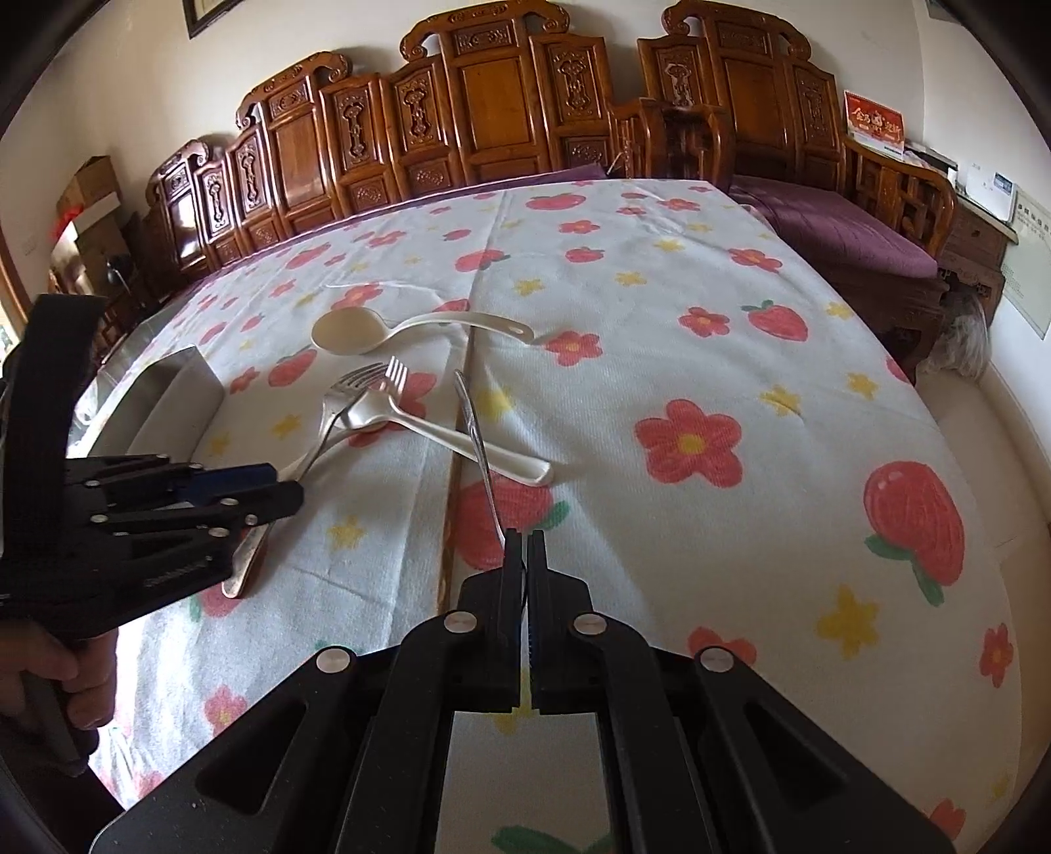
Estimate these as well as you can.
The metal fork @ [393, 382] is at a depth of 23cm.
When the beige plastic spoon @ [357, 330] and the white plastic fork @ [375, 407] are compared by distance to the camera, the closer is the white plastic fork.
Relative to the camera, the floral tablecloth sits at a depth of 17cm.
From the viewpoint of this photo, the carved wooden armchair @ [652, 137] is 50cm away.
